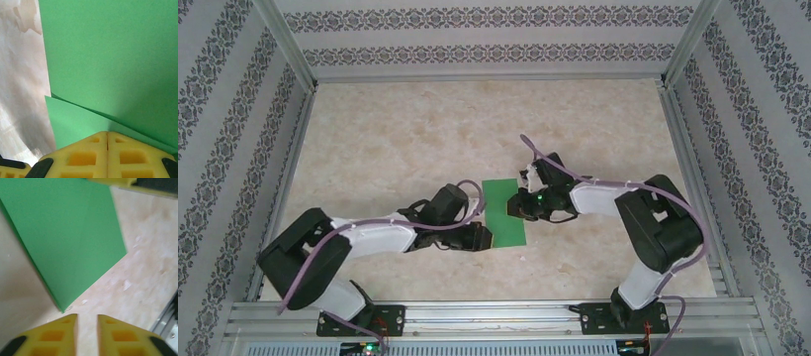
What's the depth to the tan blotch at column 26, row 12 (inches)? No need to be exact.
About 5 in.
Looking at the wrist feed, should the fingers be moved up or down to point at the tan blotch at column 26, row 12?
I'd say up.
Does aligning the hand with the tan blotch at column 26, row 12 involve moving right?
no
